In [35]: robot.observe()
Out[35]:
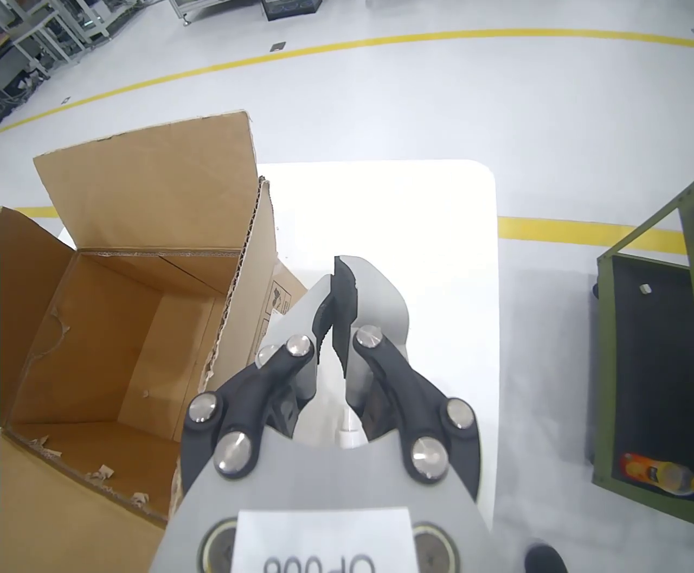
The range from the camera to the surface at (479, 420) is 0.29 metres.
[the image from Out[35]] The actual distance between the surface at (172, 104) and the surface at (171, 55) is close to 0.94 metres.
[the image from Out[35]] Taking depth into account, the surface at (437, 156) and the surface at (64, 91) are 4.39 metres apart.
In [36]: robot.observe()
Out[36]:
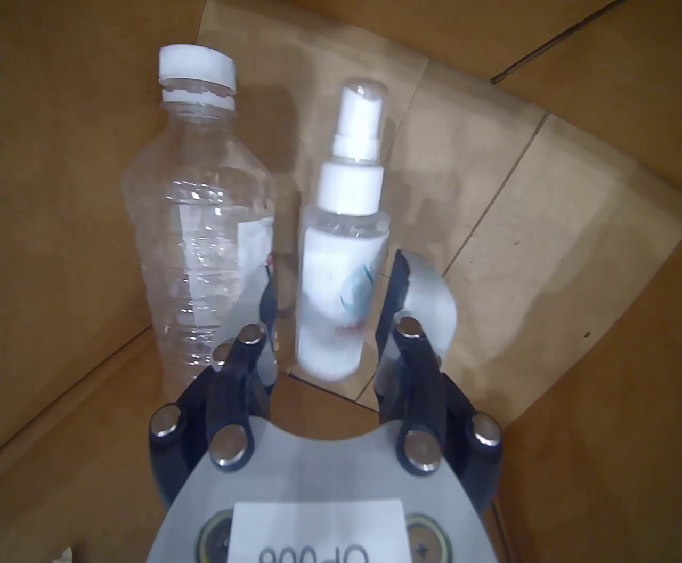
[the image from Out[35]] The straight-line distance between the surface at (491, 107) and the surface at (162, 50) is 3.20 metres.
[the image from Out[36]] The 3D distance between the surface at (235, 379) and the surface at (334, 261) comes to 0.05 metres.
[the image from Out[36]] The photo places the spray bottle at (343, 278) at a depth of 0.11 metres.
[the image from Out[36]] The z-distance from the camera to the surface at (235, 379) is 0.07 metres.
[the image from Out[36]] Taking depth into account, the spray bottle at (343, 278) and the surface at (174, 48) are 0.11 metres apart.
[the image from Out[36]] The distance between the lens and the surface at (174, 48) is 0.09 metres.
